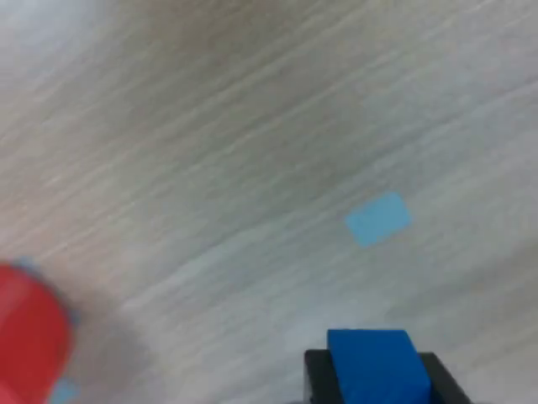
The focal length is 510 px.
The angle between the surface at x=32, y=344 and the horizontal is 83 deg.
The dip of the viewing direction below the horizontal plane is 66 deg.
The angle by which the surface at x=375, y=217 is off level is 1 deg.
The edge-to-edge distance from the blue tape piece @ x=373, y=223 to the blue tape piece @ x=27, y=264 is 0.141 m.
